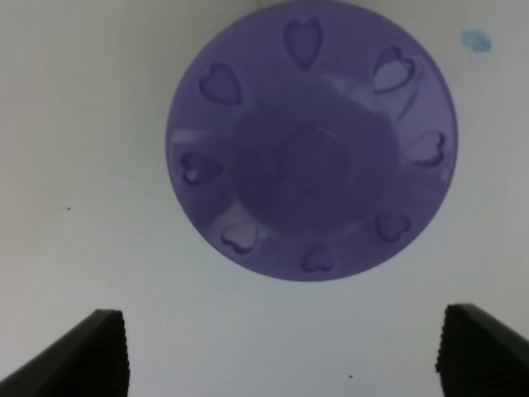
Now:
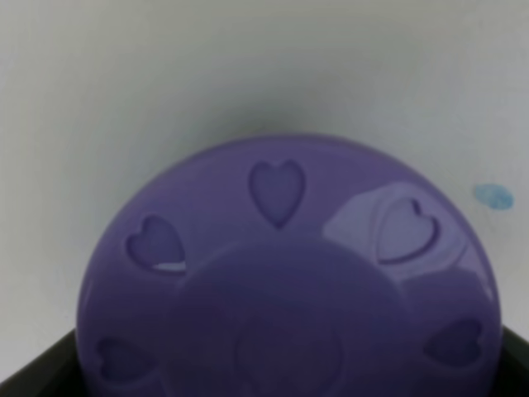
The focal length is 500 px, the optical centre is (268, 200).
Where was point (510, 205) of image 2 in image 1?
[488, 48]
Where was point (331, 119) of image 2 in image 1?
out of view
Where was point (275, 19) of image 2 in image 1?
out of view
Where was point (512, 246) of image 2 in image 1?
[486, 84]
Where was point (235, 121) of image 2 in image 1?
out of view
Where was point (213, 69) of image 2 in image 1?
out of view
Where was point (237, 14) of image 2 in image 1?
out of view
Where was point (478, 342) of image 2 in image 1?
on the gripper
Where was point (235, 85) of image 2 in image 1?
out of view
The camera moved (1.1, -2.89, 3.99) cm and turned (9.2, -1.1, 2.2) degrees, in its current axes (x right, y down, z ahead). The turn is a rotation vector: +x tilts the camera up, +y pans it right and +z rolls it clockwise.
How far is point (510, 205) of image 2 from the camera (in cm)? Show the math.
Match in image 1: (488, 48)
Lens distortion: small
Without the rotation = (488, 48) rotated by (-9.2, 1.1, -2.2) degrees = (487, 123)
Disparity in y = 123 - 205 = -82 px
Pixels from centre = 123 - 200 = -77 px
Depth = (focal length * move down - pixels from centre * move ahead) / disparity = (500 * (-2.89) - (-77) * 3.99) / (-82) = (-1445 - (-307.23)) / (-82) = -1137.77 / (-82) = 13.9 cm
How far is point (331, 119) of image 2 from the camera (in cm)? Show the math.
Match in image 1: out of view, so can't triangulate
Depth ~ 13.7 cm
